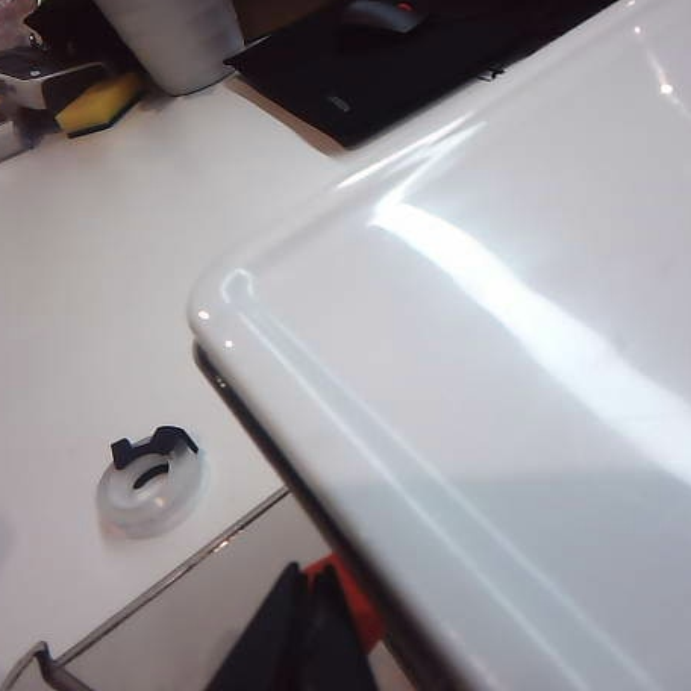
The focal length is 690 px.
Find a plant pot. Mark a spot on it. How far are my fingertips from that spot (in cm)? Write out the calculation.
Where the fingertips would meet: pixel (312, 593), depth ≈ 9.6 cm
Plant pot: pixel (175, 17), depth ≈ 79.4 cm
Ahead = object depth - fingertip depth = 79.4 - 9.6 = 69.8 cm
Right of the fingertips ≈ -22.3 cm
Down from the fingertips ≈ -39.0 cm
Straight-line distance = √(ahead² + right² + down²) = √(69.8² + (-22.3)² + (-39.0)²) = 83.0 cm
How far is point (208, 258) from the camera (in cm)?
50.7
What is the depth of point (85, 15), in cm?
91.8
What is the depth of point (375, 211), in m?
0.143
